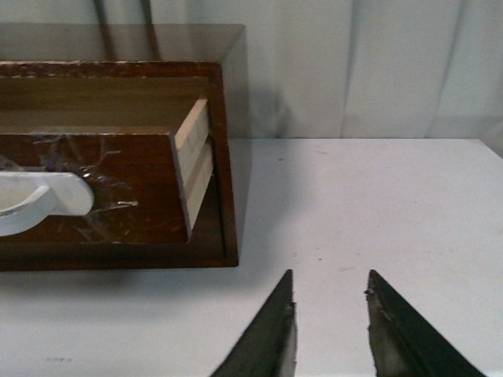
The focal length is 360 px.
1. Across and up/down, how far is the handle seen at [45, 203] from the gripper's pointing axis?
15 centimetres left, 4 centimetres down
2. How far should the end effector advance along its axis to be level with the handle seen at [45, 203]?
10 centimetres
